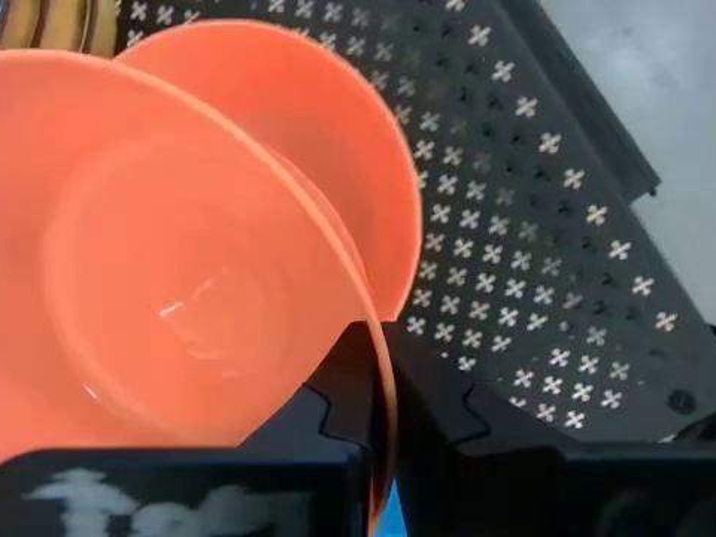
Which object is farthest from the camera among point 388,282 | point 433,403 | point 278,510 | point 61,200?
point 388,282

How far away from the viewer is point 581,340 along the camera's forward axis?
0.628 ft

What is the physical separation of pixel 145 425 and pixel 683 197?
1.099ft

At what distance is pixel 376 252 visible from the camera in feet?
0.489

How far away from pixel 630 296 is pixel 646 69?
198 millimetres

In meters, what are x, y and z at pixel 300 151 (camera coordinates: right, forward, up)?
(-0.019, 0.155, 0.038)

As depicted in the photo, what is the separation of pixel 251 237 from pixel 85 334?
0.192ft

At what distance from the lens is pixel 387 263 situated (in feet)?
0.479

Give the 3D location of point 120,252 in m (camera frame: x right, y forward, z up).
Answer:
(-0.066, 0.131, 0.004)

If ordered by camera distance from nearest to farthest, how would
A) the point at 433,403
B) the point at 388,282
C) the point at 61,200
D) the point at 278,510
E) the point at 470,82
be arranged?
the point at 278,510 → the point at 433,403 → the point at 61,200 → the point at 388,282 → the point at 470,82

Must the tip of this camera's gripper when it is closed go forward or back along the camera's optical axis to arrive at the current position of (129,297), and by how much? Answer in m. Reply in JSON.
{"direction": "forward", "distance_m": 0.026}

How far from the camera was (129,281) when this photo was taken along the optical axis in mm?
134

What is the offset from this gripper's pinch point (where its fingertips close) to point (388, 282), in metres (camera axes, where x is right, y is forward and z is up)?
(0.003, 0.035, 0.014)

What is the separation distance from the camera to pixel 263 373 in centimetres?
13.6

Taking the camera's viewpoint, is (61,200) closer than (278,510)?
No

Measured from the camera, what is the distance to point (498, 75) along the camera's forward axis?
0.603 feet

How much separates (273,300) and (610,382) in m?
0.141

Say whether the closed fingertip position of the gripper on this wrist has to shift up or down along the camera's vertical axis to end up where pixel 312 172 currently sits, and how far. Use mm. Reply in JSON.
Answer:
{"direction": "up", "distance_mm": 49}

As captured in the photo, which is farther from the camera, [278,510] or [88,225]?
[88,225]

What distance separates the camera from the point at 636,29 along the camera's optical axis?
1.009 ft

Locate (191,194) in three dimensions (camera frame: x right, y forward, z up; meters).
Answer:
(-0.043, 0.123, 0.019)

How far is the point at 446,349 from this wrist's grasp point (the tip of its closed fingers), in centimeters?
9.3

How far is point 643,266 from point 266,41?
0.156 meters

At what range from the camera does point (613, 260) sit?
0.187 metres

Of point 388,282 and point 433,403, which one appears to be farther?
point 388,282

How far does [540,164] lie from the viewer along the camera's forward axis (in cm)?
18.6

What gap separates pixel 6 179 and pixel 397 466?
108mm
